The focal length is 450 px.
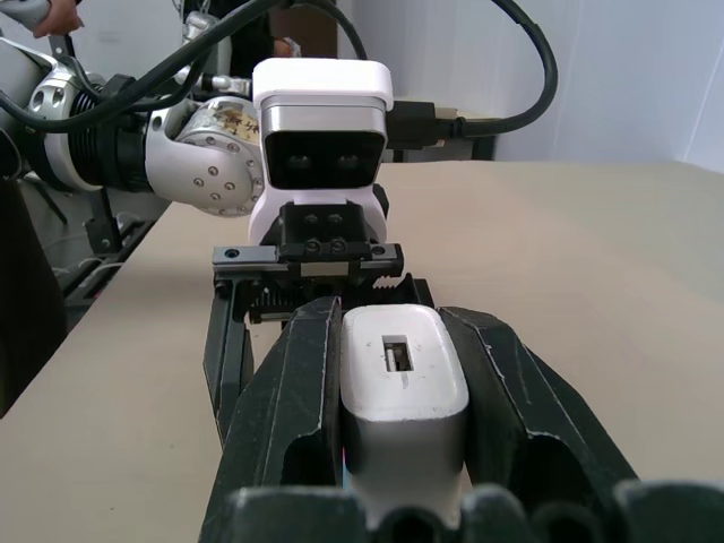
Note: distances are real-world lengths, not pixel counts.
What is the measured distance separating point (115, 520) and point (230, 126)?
7.49 inches

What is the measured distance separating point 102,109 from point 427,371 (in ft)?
0.680

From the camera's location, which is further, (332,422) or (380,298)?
(380,298)

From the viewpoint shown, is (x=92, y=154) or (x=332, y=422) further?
(x=92, y=154)

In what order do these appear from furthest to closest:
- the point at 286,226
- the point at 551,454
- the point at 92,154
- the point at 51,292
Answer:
the point at 51,292
the point at 92,154
the point at 286,226
the point at 551,454

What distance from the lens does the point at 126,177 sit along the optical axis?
10.00 inches

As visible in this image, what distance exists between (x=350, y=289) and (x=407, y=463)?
0.109 meters

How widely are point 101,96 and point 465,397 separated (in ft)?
0.855

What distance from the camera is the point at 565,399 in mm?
64

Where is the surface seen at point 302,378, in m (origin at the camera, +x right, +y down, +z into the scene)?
(-0.008, 0.016, 0.066)

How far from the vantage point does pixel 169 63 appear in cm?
19.0

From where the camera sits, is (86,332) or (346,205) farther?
(86,332)

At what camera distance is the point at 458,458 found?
0.251 feet

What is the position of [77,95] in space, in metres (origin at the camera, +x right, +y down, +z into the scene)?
(-0.154, -0.097, 0.246)

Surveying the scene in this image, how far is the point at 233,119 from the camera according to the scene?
245mm

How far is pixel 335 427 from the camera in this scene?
0.065 metres

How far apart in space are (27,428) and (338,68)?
21.0cm

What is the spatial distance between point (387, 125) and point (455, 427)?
0.126 metres

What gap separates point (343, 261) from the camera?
17.2 cm

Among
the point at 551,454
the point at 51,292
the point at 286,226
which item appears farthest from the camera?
the point at 51,292

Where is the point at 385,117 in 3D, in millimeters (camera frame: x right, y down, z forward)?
(10, -53, 154)

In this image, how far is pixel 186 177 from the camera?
0.812 ft

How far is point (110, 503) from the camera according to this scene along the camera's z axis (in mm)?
174
